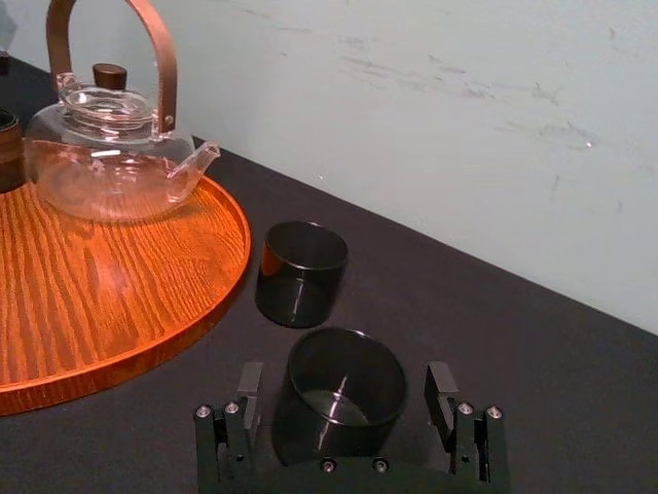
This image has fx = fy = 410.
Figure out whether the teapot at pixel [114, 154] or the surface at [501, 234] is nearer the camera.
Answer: The teapot at pixel [114, 154].
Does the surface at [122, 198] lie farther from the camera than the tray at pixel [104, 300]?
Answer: Yep.
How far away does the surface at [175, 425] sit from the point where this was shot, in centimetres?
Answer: 22.8 centimetres.
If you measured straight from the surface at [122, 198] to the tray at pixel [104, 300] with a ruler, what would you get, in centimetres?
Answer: 10.1 centimetres.
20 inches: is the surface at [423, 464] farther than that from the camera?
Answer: Nope.
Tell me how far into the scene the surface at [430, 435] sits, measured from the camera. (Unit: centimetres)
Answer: 26.0 centimetres.
